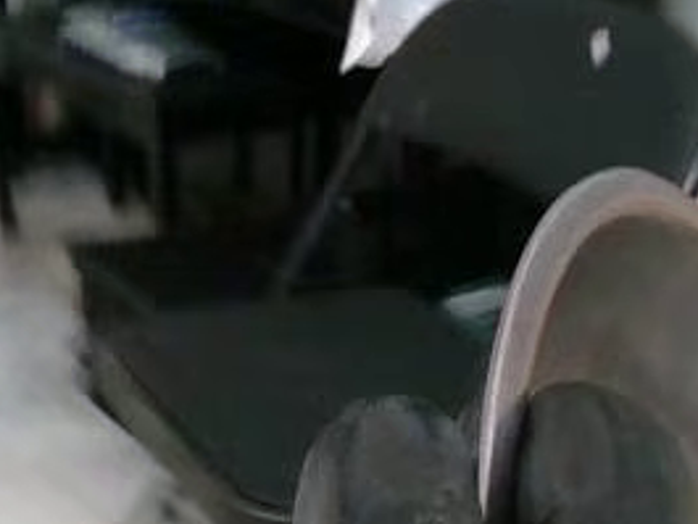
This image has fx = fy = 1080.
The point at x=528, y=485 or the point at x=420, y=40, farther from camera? the point at x=420, y=40
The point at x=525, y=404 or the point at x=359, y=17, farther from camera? the point at x=359, y=17
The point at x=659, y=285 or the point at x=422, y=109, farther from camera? the point at x=422, y=109
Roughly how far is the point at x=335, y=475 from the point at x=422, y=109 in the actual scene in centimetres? approximately 102.9 cm
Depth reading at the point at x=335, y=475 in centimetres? approximately 8.5 cm
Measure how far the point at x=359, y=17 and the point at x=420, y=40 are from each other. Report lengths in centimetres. approximately 23.7 cm
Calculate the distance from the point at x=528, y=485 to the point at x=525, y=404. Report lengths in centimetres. approximately 1.7 cm
